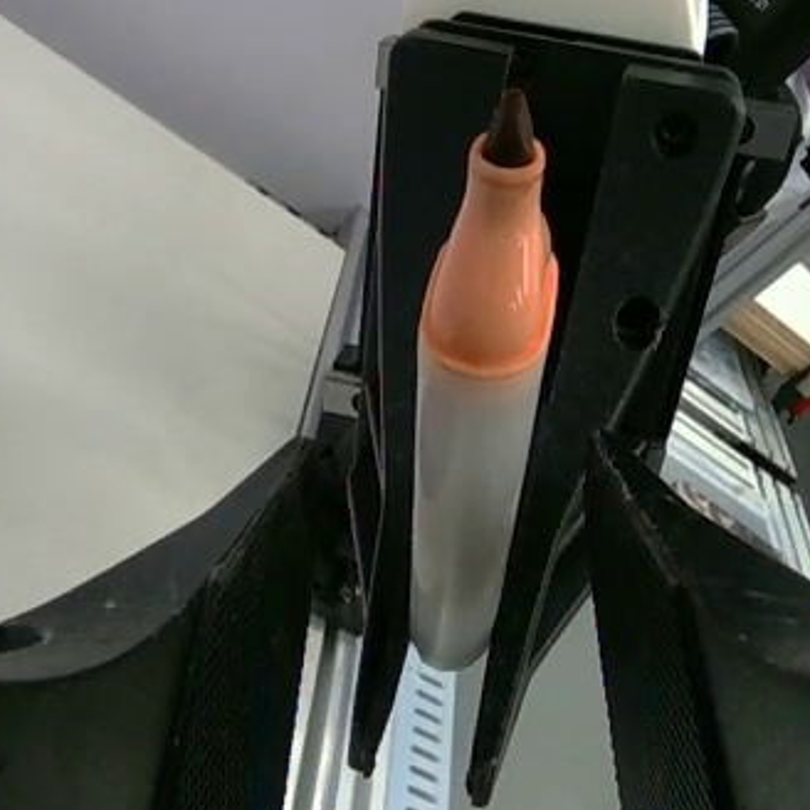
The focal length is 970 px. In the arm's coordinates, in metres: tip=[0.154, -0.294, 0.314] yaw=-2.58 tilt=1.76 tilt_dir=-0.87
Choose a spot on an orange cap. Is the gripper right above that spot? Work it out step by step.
Orange cap: pixel (505, 295)
Going straight down, the gripper lands at: (419, 481)
Offset right in the image ≈ -0.019 m, after correcting for the viewing angle (in raw pixels, the point is right of the landing spot)
Offset up in the image ≈ -0.015 m, after correcting for the viewing angle (in raw pixels, the point is above the landing spot)
Image right, in the arm's axes = (cos(yaw), sin(yaw)) = (cos(-2.58), sin(-2.58)) = (-0.846, -0.533)
Image up, in the arm's axes = (-sin(yaw), cos(yaw)) = (0.533, -0.846)
Move = offset right · image right + offset up · image up = -0.019 · (-0.846, -0.533) + (-0.015) · (0.533, -0.846) = (0.008, 0.023) m
New position = tip + move = (0.154, -0.294) + (0.008, 0.023) = (0.162, -0.271) m
Distance to move = √(0.008² + 0.023²) = 0.024 m
Lined up (within 0.02 m)? 0.024 ≥ 0.02, so no
